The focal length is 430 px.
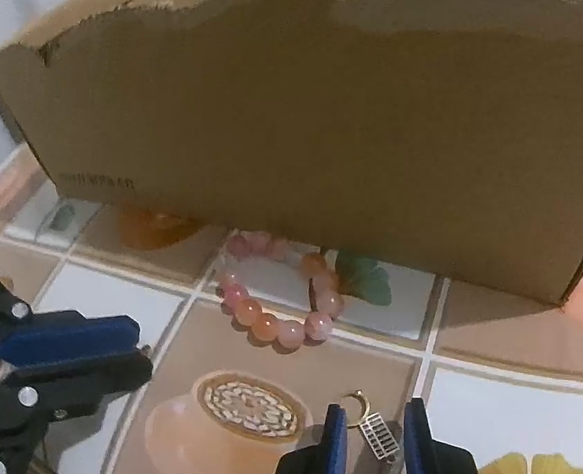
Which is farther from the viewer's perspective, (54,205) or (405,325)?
(54,205)

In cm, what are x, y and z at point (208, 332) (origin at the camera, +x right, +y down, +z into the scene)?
(-3.3, 3.6, 16.0)

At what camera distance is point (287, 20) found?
0.342ft

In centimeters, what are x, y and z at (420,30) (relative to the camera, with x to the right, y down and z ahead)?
(2.8, -5.1, 9.1)

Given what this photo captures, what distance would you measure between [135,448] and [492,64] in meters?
0.16

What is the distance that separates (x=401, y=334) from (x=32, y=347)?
135mm

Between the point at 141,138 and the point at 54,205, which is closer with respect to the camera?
the point at 141,138

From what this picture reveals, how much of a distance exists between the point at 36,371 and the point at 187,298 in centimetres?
7.2

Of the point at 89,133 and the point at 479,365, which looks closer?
the point at 479,365

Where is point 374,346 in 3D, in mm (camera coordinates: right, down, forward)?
(29, 38, 143)

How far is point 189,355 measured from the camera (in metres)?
0.16

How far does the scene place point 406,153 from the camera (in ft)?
0.40

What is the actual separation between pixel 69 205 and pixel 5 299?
0.12 m

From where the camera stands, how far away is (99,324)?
147 mm

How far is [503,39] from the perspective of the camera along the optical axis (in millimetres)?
82

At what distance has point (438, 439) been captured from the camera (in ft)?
0.38

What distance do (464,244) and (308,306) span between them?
0.203 ft

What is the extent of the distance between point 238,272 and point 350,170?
6.8 cm

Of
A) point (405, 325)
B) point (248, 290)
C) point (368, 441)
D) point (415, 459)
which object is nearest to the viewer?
point (415, 459)

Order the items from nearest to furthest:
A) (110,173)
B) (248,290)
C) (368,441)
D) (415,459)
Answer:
(415,459) < (368,441) < (248,290) < (110,173)

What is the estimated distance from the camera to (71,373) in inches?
4.95

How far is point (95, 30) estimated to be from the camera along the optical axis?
5.21 inches

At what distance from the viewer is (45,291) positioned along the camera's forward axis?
0.661ft
